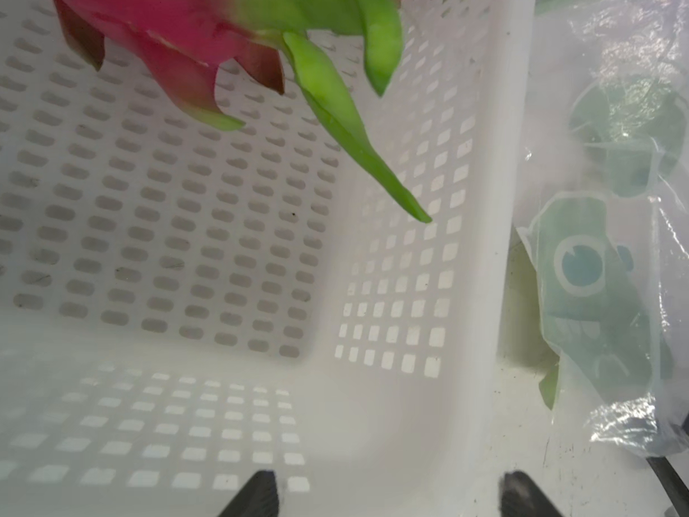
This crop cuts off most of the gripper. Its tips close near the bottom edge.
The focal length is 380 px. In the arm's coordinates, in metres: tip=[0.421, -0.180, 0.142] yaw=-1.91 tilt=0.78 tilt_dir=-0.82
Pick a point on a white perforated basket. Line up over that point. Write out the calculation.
White perforated basket: pixel (161, 306)
Going straight down, the gripper lands at: (303, 425)
Gap right in the picture ≈ -0.071 m
Gap up in the picture ≈ 0.056 m
Picture right, in the arm's axes = (cos(yaw), sin(yaw)) = (cos(-1.91), sin(-1.91)) = (-0.333, -0.943)
Picture up, in the arm's axes = (-sin(yaw), cos(yaw)) = (0.943, -0.333)
Move = gap right × picture right + gap up × picture up = -0.071 × (-0.333, -0.943) + 0.056 × (0.943, -0.333) = (0.076, 0.048) m
Target = tip + move = (0.421, -0.180) + (0.076, 0.048) = (0.497, -0.132) m
Length of the move = √(0.076² + 0.048²) = 0.090 m
Lined up before the move (within 0.02 m)? 0.090 ≥ 0.02, so no
